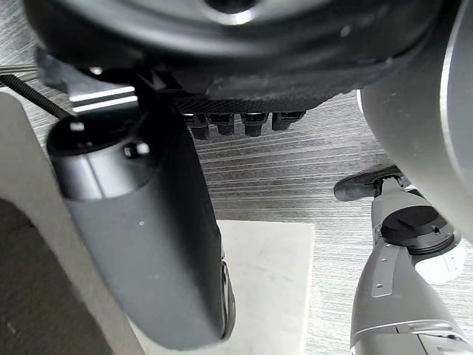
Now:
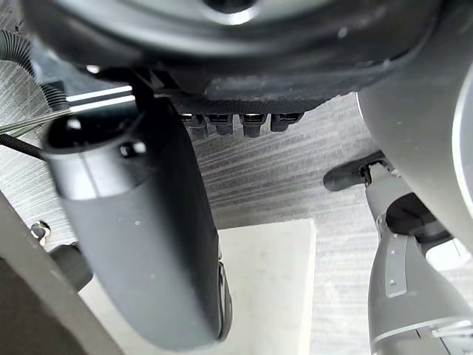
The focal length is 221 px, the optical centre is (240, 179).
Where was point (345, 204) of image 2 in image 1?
[349, 215]
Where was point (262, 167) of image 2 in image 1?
[274, 164]
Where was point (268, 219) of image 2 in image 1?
[268, 217]
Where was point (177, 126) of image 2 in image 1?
on the gripper
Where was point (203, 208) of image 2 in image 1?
on the gripper
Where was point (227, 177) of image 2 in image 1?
[235, 167]
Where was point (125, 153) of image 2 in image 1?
on the gripper
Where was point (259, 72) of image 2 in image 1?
on the gripper
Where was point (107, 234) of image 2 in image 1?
moved
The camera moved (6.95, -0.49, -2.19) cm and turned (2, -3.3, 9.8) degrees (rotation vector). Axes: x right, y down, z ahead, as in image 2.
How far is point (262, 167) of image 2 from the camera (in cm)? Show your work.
Match in image 1: (274, 164)
Lens distortion: small
Corrected for the turn = (274, 164) rotated by (-2, 3.3, -9.8) degrees = (285, 165)
Disparity in x = 285 − 262 = 23 px
Pixels from centre = 285 − 240 = 45 px
Depth = (focal length × move right − pixels from centre × move ahead) / disparity = (221 × 6.95 − 45 × (-2.19)) / 23 = (1535.95 − (-98.55)) / 23 = 1634.5 / 23 = 71.1 cm
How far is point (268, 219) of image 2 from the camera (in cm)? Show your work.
Match in image 1: (268, 217)
Lens distortion: small
Corrected for the turn = (268, 217) rotated by (-2, 3.3, -9.8) degrees = (288, 219)
Disparity in x = 288 − 268 = 20 px
Pixels from centre = 288 − 240 = 48 px
Depth = (focal length × move right − pixels from centre × move ahead) / disparity = (221 × 6.95 − 48 × (-2.19)) / 20 = (1535.95 − (-105.12)) / 20 = 1641.07 / 20 = 82.1 cm
